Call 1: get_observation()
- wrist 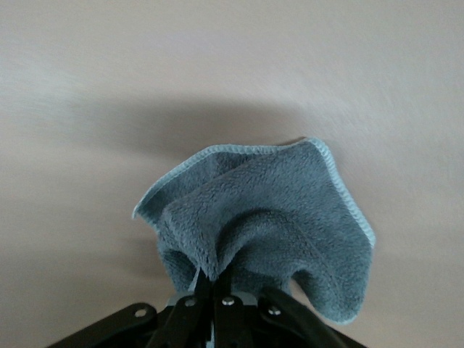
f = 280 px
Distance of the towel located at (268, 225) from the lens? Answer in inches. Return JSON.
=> {"answer_in": 6.1}
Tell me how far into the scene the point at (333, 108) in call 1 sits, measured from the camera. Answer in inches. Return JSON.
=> {"answer_in": 6.5}
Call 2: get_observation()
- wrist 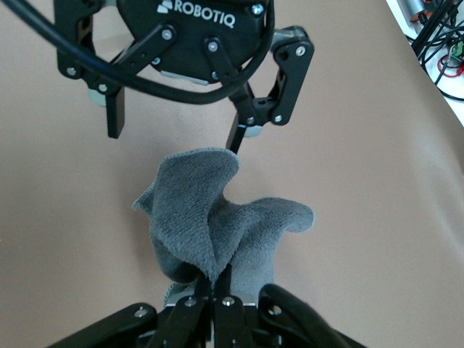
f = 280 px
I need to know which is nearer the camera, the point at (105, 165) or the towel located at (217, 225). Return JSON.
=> {"answer": "towel located at (217, 225)"}
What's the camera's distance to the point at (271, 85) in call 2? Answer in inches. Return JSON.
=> {"answer_in": 18.8}
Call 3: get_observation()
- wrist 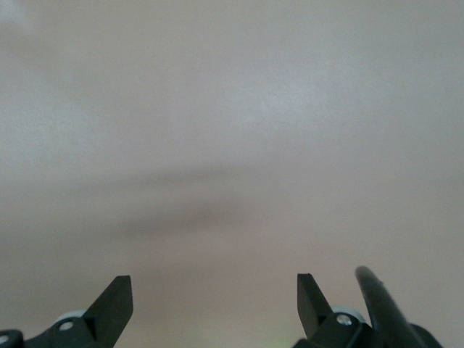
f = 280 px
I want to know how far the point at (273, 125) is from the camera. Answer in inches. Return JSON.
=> {"answer_in": 23.6}
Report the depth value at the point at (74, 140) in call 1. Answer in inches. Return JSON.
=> {"answer_in": 7.2}
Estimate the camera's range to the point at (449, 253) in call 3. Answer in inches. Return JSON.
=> {"answer_in": 24.9}
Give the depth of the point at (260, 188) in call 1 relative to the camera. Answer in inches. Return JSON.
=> {"answer_in": 6.2}
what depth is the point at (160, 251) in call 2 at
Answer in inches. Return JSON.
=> {"answer_in": 6.0}
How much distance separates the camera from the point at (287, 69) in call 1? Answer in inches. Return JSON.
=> {"answer_in": 6.5}
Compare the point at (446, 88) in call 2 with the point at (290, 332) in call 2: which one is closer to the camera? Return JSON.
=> {"answer": "point at (290, 332) in call 2"}
